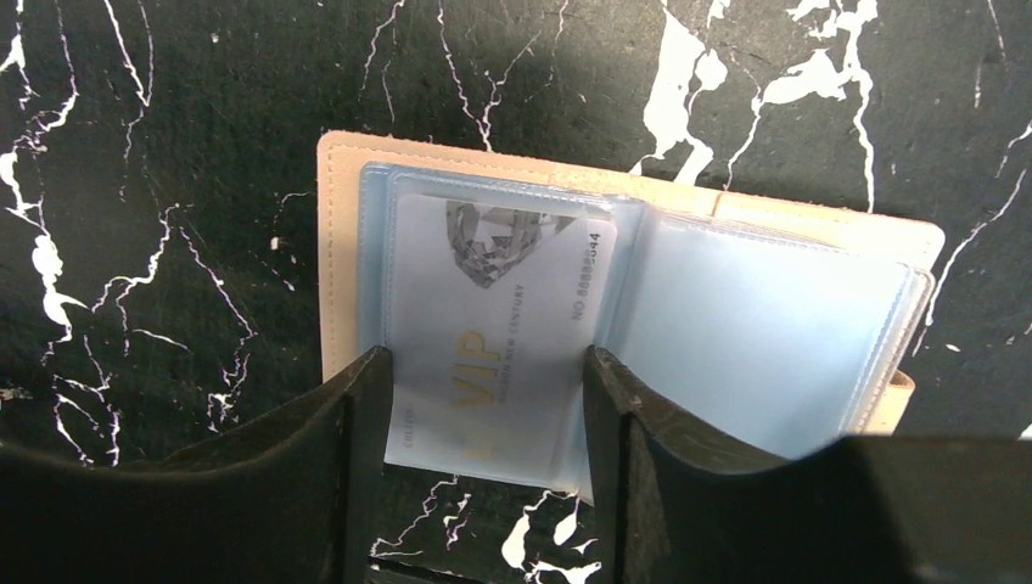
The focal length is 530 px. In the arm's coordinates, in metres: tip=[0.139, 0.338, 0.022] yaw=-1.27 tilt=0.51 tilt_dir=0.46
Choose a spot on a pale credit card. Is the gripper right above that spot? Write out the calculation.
Pale credit card: at (499, 268)
Going straight down, the gripper lands at: (489, 359)
Gap right in the image ≈ 0.004 m
Gap up in the image ≈ 0.029 m
Image right, in the arm's axes = (cos(yaw), sin(yaw)) = (cos(-1.27), sin(-1.27)) = (0.296, -0.955)
Image up, in the arm's axes = (-sin(yaw), cos(yaw)) = (0.955, 0.296)
Move = gap right · image right + gap up · image up = 0.004 · (0.296, -0.955) + 0.029 · (0.955, 0.296) = (0.029, 0.005) m
Goal = tip + move = (0.139, 0.338) + (0.029, 0.005) = (0.168, 0.343) m
Length of the move = √(0.029² + 0.005²) = 0.029 m
Lined up (within 0.02 m)? 0.029 ≥ 0.02, so no
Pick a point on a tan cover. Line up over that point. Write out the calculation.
Tan cover: at (904, 240)
Going straight down, the gripper lands at: (489, 359)
Gap right in the image ≈ 0.109 m
Gap up in the image ≈ 0.034 m
Image right, in the arm's axes = (cos(yaw), sin(yaw)) = (cos(-1.27), sin(-1.27)) = (0.296, -0.955)
Image up, in the arm's axes = (-sin(yaw), cos(yaw)) = (0.955, 0.296)
Move = gap right · image right + gap up · image up = 0.109 · (0.296, -0.955) + 0.034 · (0.955, 0.296) = (0.065, -0.094) m
Goal = tip + move = (0.139, 0.338) + (0.065, -0.094) = (0.204, 0.244) m
Length of the move = √(0.065² + (-0.094)²) = 0.114 m
Lined up before moving (within 0.02 m)? 0.114 ≥ 0.02, so no
